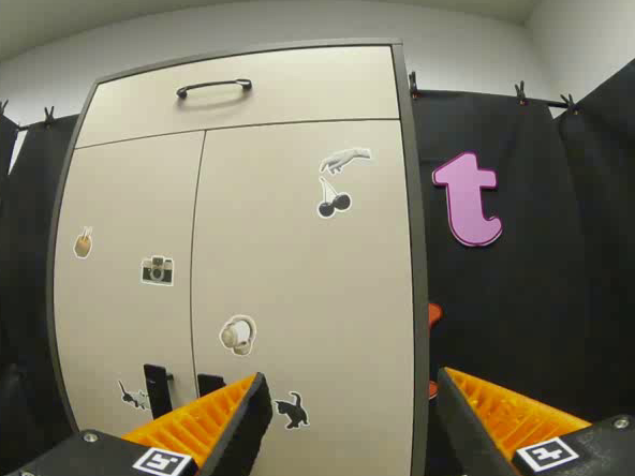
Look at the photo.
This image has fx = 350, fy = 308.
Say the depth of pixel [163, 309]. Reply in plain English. I'd say 40 cm.
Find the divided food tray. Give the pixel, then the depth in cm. The camera can't see the divided food tray from here.
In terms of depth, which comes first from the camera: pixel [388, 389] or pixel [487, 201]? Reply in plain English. Pixel [388, 389] sits closer.
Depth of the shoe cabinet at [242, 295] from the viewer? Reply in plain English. The shoe cabinet at [242, 295] sits about 40 cm away.
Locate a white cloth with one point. The camera can't see the white cloth from here.
